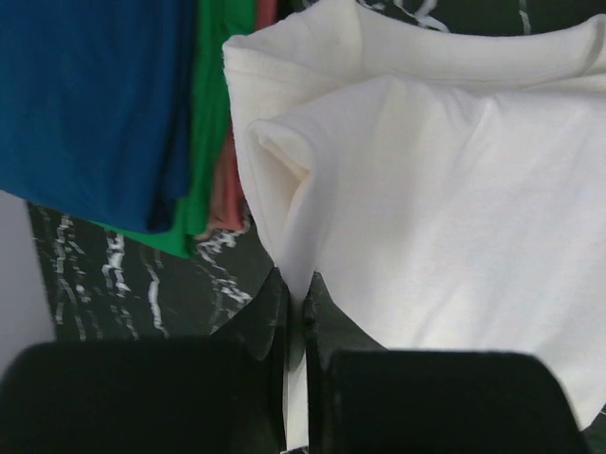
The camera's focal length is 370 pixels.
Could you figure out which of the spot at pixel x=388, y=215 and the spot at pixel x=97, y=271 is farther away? spot at pixel x=97, y=271
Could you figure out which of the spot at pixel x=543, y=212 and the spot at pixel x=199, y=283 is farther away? spot at pixel x=199, y=283
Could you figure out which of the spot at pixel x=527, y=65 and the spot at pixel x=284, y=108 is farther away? spot at pixel x=527, y=65
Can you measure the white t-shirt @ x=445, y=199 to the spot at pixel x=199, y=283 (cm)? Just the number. 22.1
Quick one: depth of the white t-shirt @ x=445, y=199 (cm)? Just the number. 19.4
